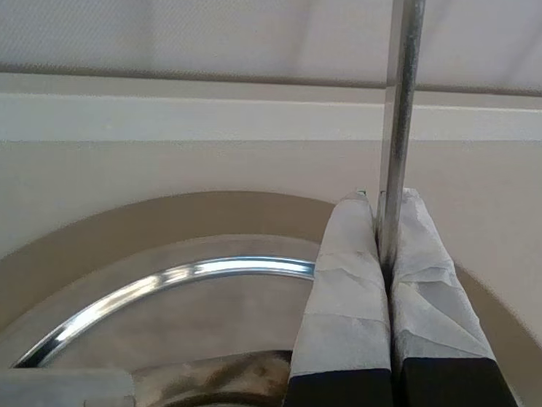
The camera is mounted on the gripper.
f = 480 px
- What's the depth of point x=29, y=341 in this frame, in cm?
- 19.6 cm, roughly.
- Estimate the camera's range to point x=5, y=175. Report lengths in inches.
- 9.8 in from the camera.
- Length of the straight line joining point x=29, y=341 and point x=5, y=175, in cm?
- approx 9.3 cm
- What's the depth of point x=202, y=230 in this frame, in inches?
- It's about 9.6 in away.
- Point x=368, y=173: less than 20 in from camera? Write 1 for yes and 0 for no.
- 1
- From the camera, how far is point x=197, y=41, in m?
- Roughly 0.268 m.
